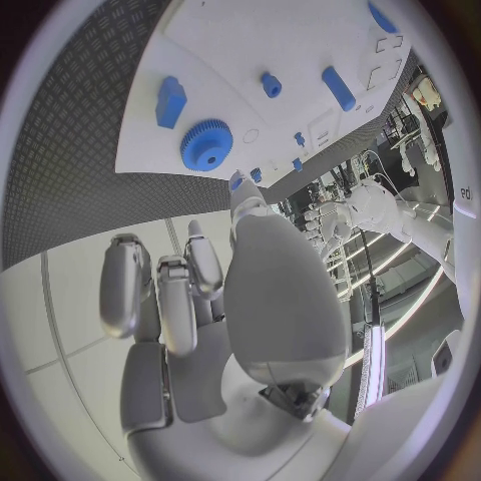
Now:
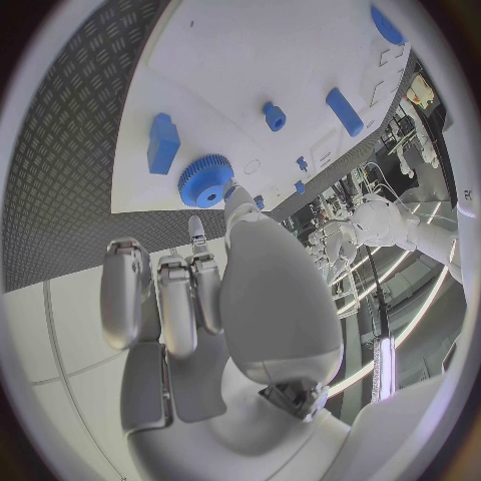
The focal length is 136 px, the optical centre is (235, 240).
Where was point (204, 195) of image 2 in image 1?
[205, 158]
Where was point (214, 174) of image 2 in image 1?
[215, 137]
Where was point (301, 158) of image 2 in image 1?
[298, 134]
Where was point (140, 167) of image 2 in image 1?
[147, 126]
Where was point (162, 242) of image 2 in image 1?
[162, 209]
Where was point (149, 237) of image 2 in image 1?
[149, 203]
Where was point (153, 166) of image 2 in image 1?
[161, 122]
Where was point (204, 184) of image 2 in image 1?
[205, 146]
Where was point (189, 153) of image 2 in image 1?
[193, 116]
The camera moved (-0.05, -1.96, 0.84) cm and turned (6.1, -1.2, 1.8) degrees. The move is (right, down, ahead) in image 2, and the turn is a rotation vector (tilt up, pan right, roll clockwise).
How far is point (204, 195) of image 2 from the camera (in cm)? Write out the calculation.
Match in image 1: (205, 158)
Lens distortion: too large to triangulate
Depth by eye ~ 12.8 cm
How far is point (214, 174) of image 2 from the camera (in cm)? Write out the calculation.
Match in image 1: (215, 137)
Lens distortion: too large to triangulate
Depth by eye ~ 12.2 cm
